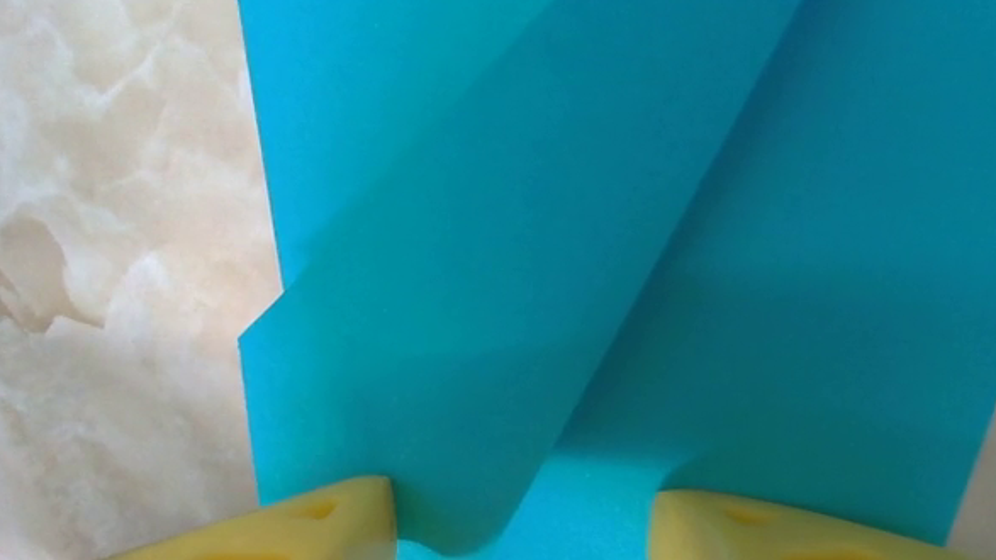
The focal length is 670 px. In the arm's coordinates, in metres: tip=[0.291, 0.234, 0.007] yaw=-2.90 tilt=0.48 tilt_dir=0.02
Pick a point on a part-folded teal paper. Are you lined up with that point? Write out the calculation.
Part-folded teal paper: at (538, 333)
Going straight down, the gripper lands at: (548, 491)
Gap right in the image: about -0.001 m
Gap up in the image: about 0.026 m
Image right, in the arm's axes = (cos(yaw), sin(yaw)) = (cos(-2.90), sin(-2.90)) = (-0.971, -0.239)
Image up, in the arm's axes = (-sin(yaw), cos(yaw)) = (0.239, -0.971)
Move = gap right * image right + gap up * image up = -0.001 * (-0.971, -0.239) + 0.026 * (0.239, -0.971) = (0.007, -0.025) m
Target = tip + move = (0.291, 0.234) + (0.007, -0.025) = (0.298, 0.209) m
Distance to move = sqrt(0.007^2 + (-0.025)^2) = 0.026 m
Lined up (within 0.02 m)? 0.026 >= 0.02, so no
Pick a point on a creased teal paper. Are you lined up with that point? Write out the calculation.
Creased teal paper: at (813, 350)
Going straight down, the gripper lands at: (548, 491)
Gap right in the image: about 0.032 m
Gap up in the image: about 0.029 m
Image right, in the arm's axes = (cos(yaw), sin(yaw)) = (cos(-2.90), sin(-2.90)) = (-0.971, -0.239)
Image up, in the arm's axes = (-sin(yaw), cos(yaw)) = (0.239, -0.971)
Move = gap right * image right + gap up * image up = 0.032 * (-0.971, -0.239) + 0.029 * (0.239, -0.971) = (-0.024, -0.036) m
Target = tip + move = (0.291, 0.234) + (-0.024, -0.036) = (0.267, 0.198) m
Distance to move = sqrt((-0.024)^2 + (-0.036)^2) = 0.043 m
Lined up (within 0.02 m)? 0.043 >= 0.02, so no
